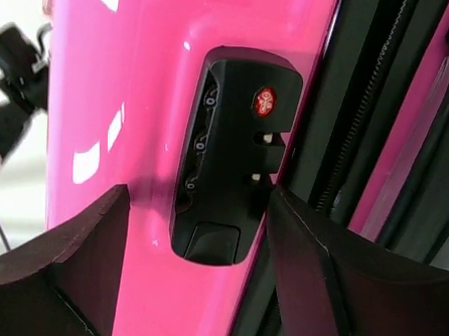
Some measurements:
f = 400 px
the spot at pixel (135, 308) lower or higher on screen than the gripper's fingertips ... lower
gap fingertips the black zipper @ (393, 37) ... 85 mm
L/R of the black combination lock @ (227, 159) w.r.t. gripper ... right
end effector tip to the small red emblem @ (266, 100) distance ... 46 mm
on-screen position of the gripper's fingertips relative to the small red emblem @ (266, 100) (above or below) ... below
